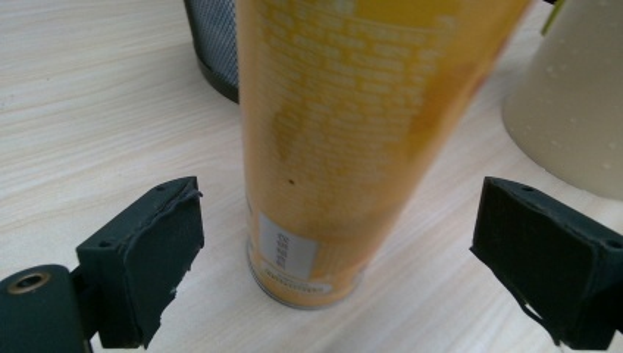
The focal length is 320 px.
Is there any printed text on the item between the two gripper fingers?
Yes, there is printed text on it, though it is blurry.
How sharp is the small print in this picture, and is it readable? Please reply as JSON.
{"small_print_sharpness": "blurry", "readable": false}
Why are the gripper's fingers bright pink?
They're actually dark, nearly black.
Need depth of the spot at pixel (559, 328) from the camera. Report lengths in centimetres. Tell me briefly.
6.9 cm, roughly.
Farther one, the spot at pixel (385, 211) or the spot at pixel (166, 256)? Tell me briefly.
The spot at pixel (385, 211), I'd say.
please estimate depth for the can @ (353, 111)
Report lengths in centimetres. Tell me briefly.
Depth: 7.6 cm.
What's the camera's distance to the spot at pixel (360, 209), in centimetres? Tell me briefly.
Roughly 10.5 cm from the viewpoint.
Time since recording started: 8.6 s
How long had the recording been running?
The recording had been running for 8.6 seconds.
